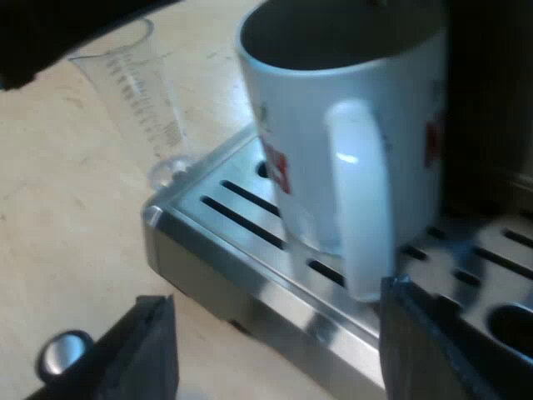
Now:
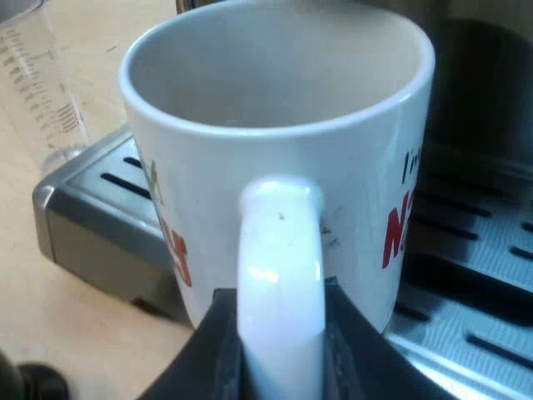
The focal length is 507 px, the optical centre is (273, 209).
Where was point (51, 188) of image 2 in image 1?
[158, 208]
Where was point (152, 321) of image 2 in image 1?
[247, 337]
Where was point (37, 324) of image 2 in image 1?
hidden
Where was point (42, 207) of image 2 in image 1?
[150, 225]
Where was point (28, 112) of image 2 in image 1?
[137, 126]
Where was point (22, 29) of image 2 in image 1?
[133, 51]
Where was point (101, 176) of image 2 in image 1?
[202, 200]
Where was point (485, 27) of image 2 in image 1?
out of view
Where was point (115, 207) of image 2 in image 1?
[215, 231]
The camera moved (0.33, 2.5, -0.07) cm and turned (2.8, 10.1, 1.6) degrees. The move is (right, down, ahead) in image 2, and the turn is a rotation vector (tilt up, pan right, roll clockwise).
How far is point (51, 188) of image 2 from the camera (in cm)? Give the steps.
Match in image 1: (158, 208)
Lens distortion: small
With the camera's turn undone = (158, 208) rotated by (-2.8, -10.1, -1.6) degrees = (59, 238)
Disparity in y = 238 − 188 = 50 px
Pixels from centre = 238 − 209 = 29 px
Depth = (focal length × move down − pixels from centre × move ahead) ÷ disparity = (507 × 2.5 − 29 × (-0.07)) ÷ 50 = (1267.5 − (-2.03)) ÷ 50 = 1269.53 ÷ 50 = 25.4 cm
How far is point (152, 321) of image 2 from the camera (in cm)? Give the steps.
Match in image 1: (247, 337)
Lens distortion: small
With the camera's turn undone = (247, 337) rotated by (-2.8, -10.1, -1.6) degrees = (159, 369)
Disparity in y = 369 − 321 = 48 px
Pixels from centre = 369 − 209 = 160 px
Depth = (focal length × move down − pixels from centre × move ahead) ÷ disparity = (507 × 2.5 − 160 × (-0.07)) ÷ 48 = (1267.5 − (-11.2)) ÷ 48 = 1278.7 ÷ 48 = 26.6 cm
